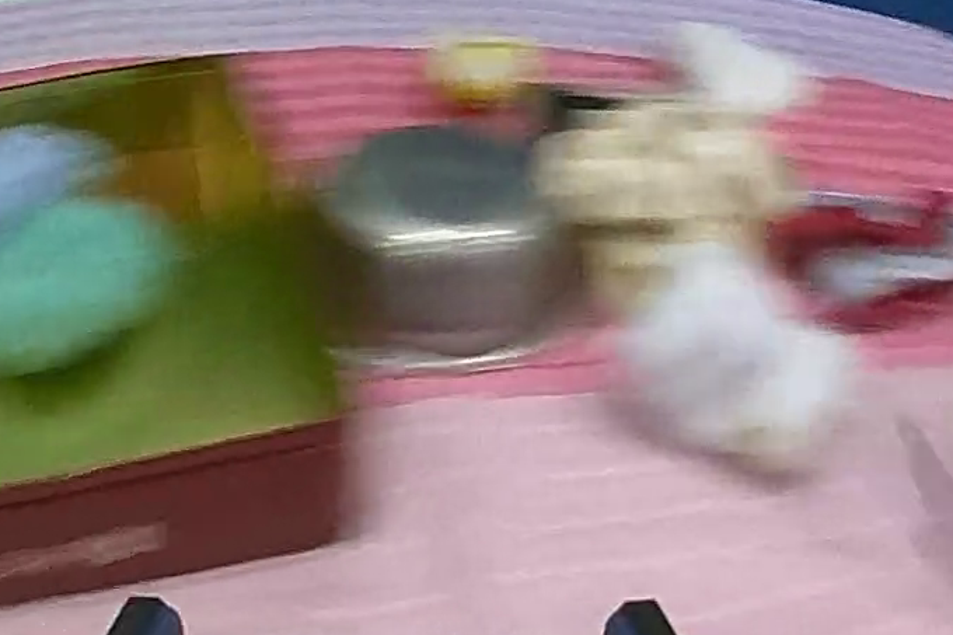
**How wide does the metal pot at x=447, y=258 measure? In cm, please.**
The metal pot at x=447, y=258: about 8.5 centimetres.

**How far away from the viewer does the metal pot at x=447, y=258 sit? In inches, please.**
That's 11.6 inches.

